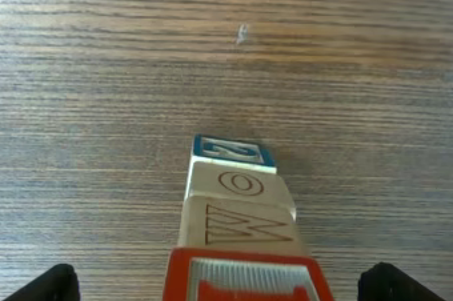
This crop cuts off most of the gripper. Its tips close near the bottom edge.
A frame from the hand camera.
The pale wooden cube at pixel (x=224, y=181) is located 42 millimeters from the end effector's fingertips.
